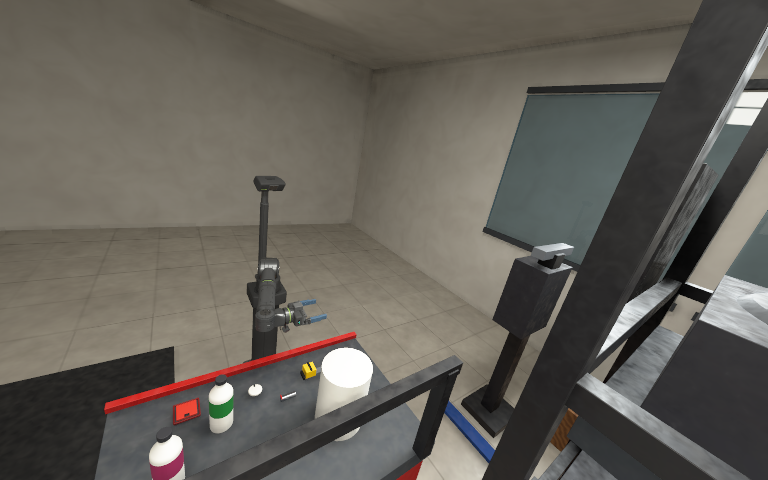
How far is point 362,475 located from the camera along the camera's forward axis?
94.3 centimetres

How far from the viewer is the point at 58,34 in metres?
3.21

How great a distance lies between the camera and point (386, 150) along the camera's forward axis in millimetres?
5289

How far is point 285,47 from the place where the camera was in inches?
177.51

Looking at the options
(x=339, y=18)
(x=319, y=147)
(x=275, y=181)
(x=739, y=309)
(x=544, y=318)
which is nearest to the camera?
(x=739, y=309)

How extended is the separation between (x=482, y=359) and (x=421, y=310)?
3.039 feet

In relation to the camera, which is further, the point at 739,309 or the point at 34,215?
the point at 34,215

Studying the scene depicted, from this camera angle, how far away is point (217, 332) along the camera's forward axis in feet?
8.46

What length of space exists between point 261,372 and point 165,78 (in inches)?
180.20

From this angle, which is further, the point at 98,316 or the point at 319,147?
the point at 319,147

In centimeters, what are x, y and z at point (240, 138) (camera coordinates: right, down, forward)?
(-239.0, -169.0, 462.4)

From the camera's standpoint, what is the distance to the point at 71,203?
12.413 feet

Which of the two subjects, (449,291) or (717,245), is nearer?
(717,245)

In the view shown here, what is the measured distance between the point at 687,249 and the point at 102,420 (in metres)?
3.30

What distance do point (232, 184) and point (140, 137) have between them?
1.30 meters

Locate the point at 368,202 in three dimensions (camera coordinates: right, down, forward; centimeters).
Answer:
(-32.8, -79.4, 588.1)

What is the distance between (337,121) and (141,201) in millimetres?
3489

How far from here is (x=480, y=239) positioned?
3.75 metres

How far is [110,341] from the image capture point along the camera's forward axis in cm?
227.4

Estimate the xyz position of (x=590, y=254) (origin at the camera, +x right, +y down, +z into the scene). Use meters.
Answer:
(0.353, 0.025, 0.475)

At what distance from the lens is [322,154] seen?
5521mm

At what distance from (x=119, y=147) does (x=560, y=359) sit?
5.41 m

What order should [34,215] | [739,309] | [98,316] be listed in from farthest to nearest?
1. [34,215]
2. [98,316]
3. [739,309]
